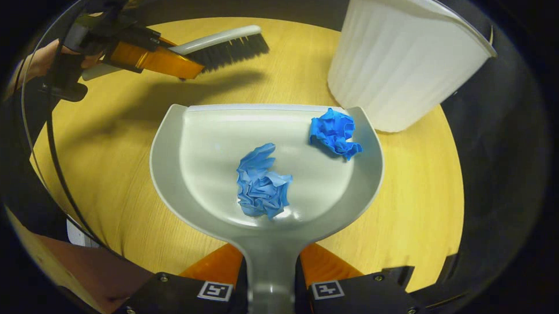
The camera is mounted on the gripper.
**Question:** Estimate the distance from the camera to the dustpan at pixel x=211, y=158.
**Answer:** About 16.9 cm

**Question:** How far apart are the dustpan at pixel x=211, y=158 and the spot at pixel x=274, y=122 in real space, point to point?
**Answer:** About 7.5 cm

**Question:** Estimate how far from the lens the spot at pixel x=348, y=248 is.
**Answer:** About 19.3 cm

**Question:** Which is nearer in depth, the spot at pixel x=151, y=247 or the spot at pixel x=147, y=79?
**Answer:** The spot at pixel x=151, y=247

